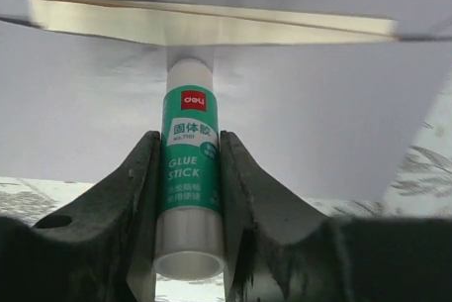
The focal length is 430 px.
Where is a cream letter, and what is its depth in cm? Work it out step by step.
Pixel: (205, 22)
Edges: (30, 15), (395, 38)
Size in the image = √((395 − 30)² + (38 − 15)²) = 366 px
True size ≈ 13.2 cm
Depth = focal length × true size ÷ size in the image = 430 × 13.2 ÷ 366 = 15.5 cm
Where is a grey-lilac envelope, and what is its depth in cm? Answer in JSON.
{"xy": [66, 93], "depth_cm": 17.6}
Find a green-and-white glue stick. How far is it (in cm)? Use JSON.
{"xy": [192, 172], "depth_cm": 12.2}
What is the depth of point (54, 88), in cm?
17.5
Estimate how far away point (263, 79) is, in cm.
16.9
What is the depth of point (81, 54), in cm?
16.4
